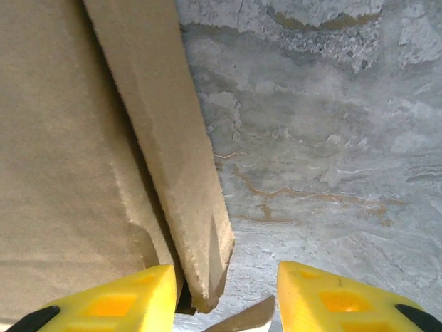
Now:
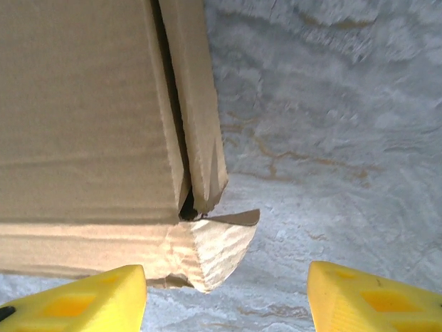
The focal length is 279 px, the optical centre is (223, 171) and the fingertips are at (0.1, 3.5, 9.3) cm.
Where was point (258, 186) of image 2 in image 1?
[251, 229]
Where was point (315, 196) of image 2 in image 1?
[323, 237]
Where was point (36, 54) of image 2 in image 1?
out of view
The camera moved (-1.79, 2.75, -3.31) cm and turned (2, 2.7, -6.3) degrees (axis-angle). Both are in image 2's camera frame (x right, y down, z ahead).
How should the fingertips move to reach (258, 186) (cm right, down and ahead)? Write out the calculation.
Same point in image 1: (251, 229)
Lens distortion: small
With the camera's turn undone = (251, 229) rotated by (-2, -2.7, 6.3) degrees = (231, 241)
Parallax in y = 241 - 186 = 55 px
Pixels from centre = 241 - 171 = 70 px
Depth = (focal length · move down - pixels from centre · move ahead) / parallax = (279 · 2.75 - 70 · (-3.31)) / 55 = (767.25 - (-231.7)) / 55 = 998.95 / 55 = 18.2 cm
Right of the camera = (x - centre x) · depth / focal length = (258 - 223) · 18.2 / 279 = 2.3 cm
Down from the camera = (y - centre y) · depth / focal length = (186 - 171) · 18.2 / 279 = 1.0 cm
From the fingertips = (right, down, depth) - fingertips = (2.3, 1.0, 18.2) - (0.1, 3.5, 9.3) = (2.2, -2.5, 8.9) cm
If I closed now, would that point be between the fingertips? no
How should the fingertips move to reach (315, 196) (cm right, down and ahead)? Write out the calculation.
Same point in image 1: (323, 237)
Lens distortion: small
With the camera's turn undone = (323, 237) rotated by (-2, -2.7, 6.3) degrees = (301, 256)
Parallax in y = 256 - 196 = 60 px
Pixels from centre = 256 - 171 = 85 px
Depth = (focal length · move down - pixels from centre · move ahead) / parallax = (279 · 2.75 - 85 · (-3.31)) / 60 = (767.25 - (-281.35)) / 60 = 1048.6 / 60 = 17.5 cm
Right of the camera = (x - centre x) · depth / focal length = (315 - 223) · 17.5 / 279 = 5.8 cm
Down from the camera = (y - centre y) · depth / focal length = (196 - 171) · 17.5 / 279 = 1.6 cm
From the fingertips = (right, down, depth) - fingertips = (5.8, 1.6, 17.5) - (0.1, 3.5, 9.3) = (5.7, -1.9, 8.2) cm
If I closed now, would that point be between the fingertips? no
